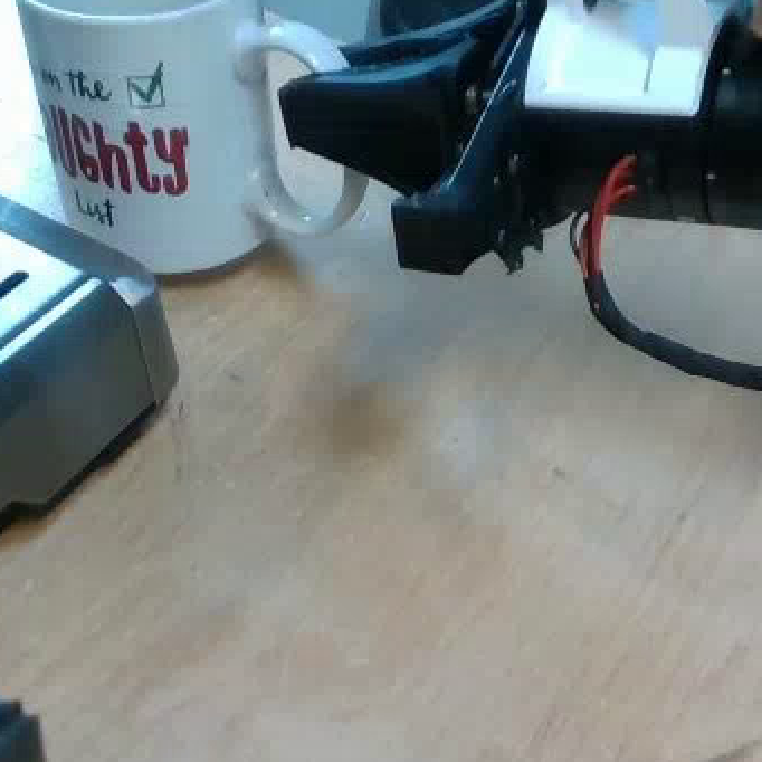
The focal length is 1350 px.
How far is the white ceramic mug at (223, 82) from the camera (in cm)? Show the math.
Physical span ≈ 10.4 cm
Endpoints: (46, 123), (340, 56)
Span in the image = sqrt((340 - 46)^2 + (123 - 56)^2) = 302 px
Distance = focal length * physical span / span in the image = 1350 * 10.4 / 302 = 46.5 cm
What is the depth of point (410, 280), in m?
0.53
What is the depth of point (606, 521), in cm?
45.0
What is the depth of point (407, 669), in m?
0.39
